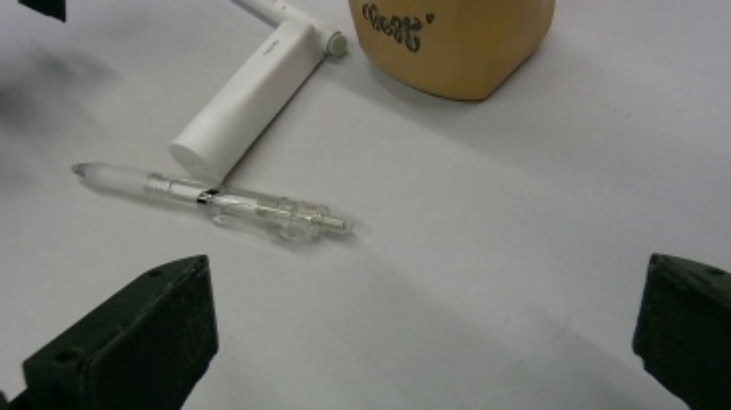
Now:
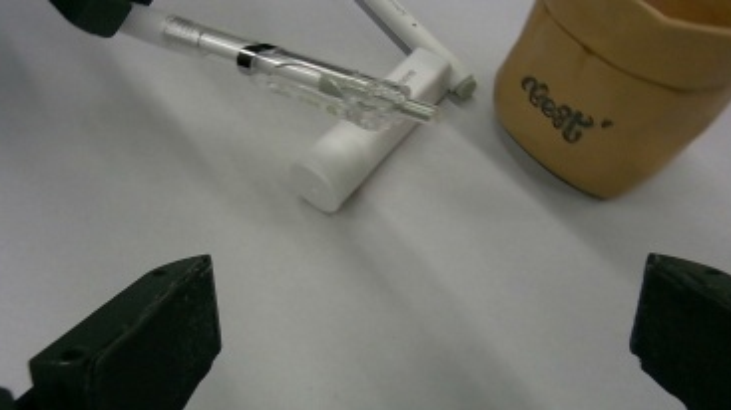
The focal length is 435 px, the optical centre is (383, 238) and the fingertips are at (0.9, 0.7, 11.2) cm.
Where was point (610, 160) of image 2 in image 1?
[455, 55]
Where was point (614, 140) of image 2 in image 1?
[446, 32]
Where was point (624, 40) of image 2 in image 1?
out of view
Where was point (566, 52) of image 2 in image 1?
out of view
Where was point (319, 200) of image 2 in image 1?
[202, 175]
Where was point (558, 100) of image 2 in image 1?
[387, 14]
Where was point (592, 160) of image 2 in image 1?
[440, 62]
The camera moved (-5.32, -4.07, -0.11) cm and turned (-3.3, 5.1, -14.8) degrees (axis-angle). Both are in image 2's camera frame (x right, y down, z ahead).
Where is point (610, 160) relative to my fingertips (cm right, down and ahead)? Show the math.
Match in image 1: (455, 55)
Lens distortion: small
With the camera's turn undone = (455, 55) rotated by (3.3, -5.1, 14.8) degrees = (465, 48)
Disparity in x = 465 - 610 = -145 px
Pixels from centre = 465 - 383 = 82 px
Depth = (focal length * move right - pixels from centre * move ahead) / disparity = (435 * (-5.32) - 82 * (-0.11)) / (-145) = (-2314.2 - (-9.02)) / (-145) = -2305.18 / (-145) = 15.9 cm
Right of the camera = (x - centre x) * depth / focal length = (610 - 383) * 15.9 / 435 = 8.3 cm
Down from the camera = (y - centre y) * depth / focal length = (160 - 238) * 15.9 / 435 = -2.9 cm
From the fingertips = (right, down, depth) - fingertips = (8.3, -2.9, 15.9) - (0.9, 0.7, 11.2) = (7.4, -3.6, 4.7) cm
Between the fingers? no
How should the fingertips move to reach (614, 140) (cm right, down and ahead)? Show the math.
Match in image 1: (446, 32)
Lens distortion: small
With the camera's turn undone = (446, 32) rotated by (3.3, -5.1, 14.8) degrees = (463, 23)
Disparity in x = 463 - 614 = -151 px
Pixels from centre = 463 - 383 = 80 px
Depth = (focal length * move right - pixels from centre * move ahead) / disparity = (435 * (-5.32) - 80 * (-0.11)) / (-151) = (-2314.2 - (-8.8)) / (-151) = -2305.4 / (-151) = 15.3 cm
Right of the camera = (x - centre x) * depth / focal length = (614 - 383) * 15.3 / 435 = 8.1 cm
Down from the camera = (y - centre y) * depth / focal length = (140 - 238) * 15.3 / 435 = -3.4 cm
From the fingertips = (right, down, depth) - fingertips = (8.1, -3.4, 15.3) - (0.9, 0.7, 11.2) = (7.2, -4.1, 4.1) cm
Between the fingers? no
